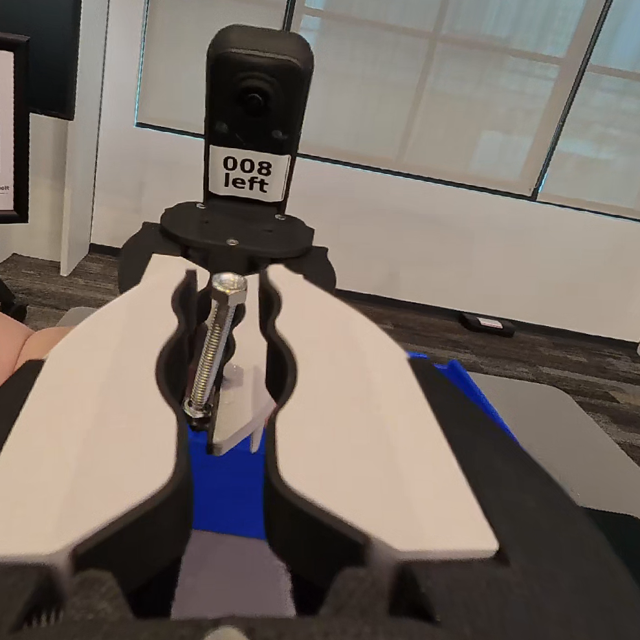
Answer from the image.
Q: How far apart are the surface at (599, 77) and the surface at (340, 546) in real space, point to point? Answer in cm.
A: 345.8 cm
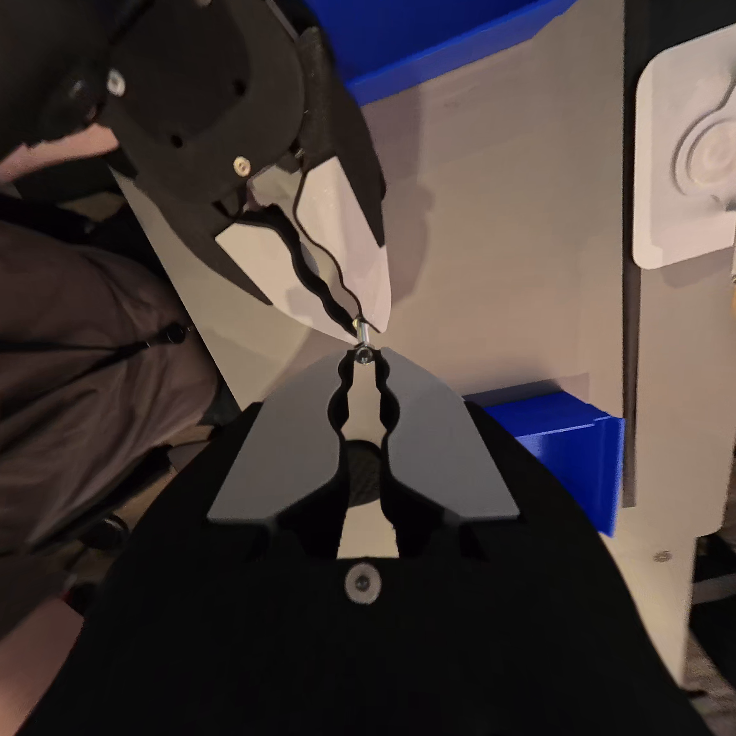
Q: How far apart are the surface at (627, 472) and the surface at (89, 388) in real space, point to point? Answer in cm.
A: 82.3 cm
